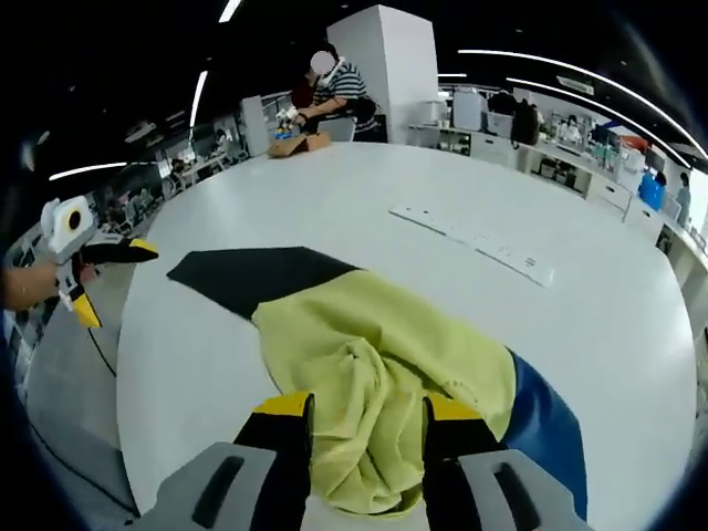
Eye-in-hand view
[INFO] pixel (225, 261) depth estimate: 35.6 centimetres
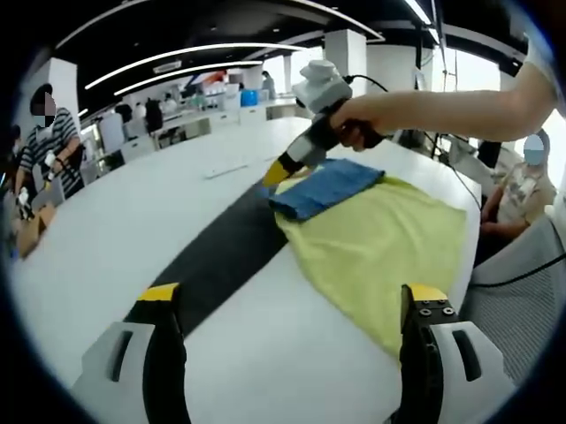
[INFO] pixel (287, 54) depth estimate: 448.4 centimetres
